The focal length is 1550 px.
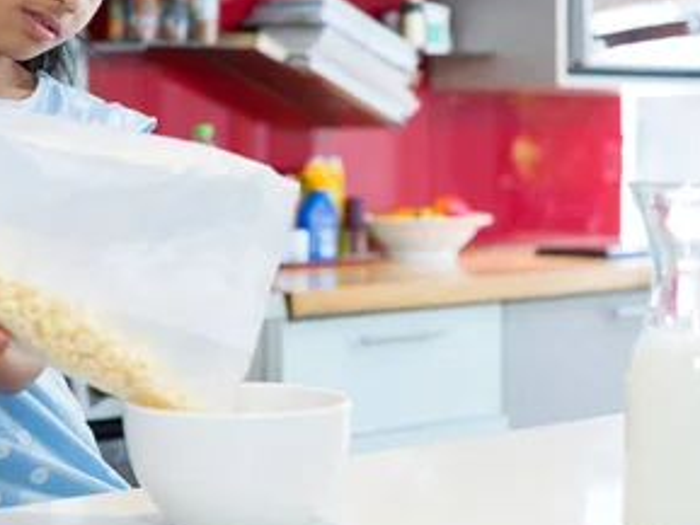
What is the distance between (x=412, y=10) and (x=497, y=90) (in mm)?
318

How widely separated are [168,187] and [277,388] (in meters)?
0.19

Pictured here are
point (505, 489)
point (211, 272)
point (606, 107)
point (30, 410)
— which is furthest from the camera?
point (606, 107)

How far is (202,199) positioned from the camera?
0.94 meters

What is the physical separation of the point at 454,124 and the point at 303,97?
1.79ft

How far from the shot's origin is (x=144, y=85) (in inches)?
127

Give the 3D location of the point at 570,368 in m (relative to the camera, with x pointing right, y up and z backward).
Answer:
(0.45, -0.22, -3.20)

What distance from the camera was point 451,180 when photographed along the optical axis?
152 inches

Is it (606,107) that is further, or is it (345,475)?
(606,107)

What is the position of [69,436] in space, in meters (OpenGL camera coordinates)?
(-0.26, -0.16, -1.42)

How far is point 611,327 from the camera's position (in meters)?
3.25

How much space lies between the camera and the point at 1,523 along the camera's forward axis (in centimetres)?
103

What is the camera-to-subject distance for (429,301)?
9.57 feet

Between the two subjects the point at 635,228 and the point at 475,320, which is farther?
the point at 635,228

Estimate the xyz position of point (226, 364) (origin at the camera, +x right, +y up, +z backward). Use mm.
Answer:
(-76, -63, -955)

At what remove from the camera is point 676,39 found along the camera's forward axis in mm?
3730

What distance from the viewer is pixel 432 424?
2967mm

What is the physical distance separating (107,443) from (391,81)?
3.91 ft

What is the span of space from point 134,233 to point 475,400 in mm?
2161

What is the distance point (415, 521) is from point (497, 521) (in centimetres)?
6

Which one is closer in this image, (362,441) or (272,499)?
(272,499)

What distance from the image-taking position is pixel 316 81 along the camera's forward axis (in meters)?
3.30

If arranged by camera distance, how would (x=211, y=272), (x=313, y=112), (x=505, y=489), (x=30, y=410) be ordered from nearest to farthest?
(x=211, y=272) → (x=505, y=489) → (x=30, y=410) → (x=313, y=112)
